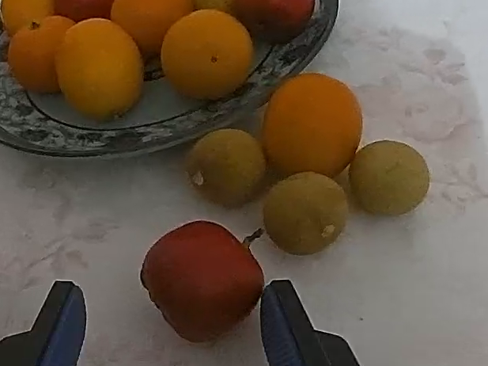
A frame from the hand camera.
Look at the round blue-patterned ceramic plate at 39,123. Is the red apple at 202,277 closer to the camera than that, or farther?
=> Closer
Moving the red apple toward the round blue-patterned ceramic plate at 39,123: is that a move to the left or to the right in this view?
=> Left
Is the red apple narrow enough for the robot's fingers, which open to 1.4 cm?
=> No
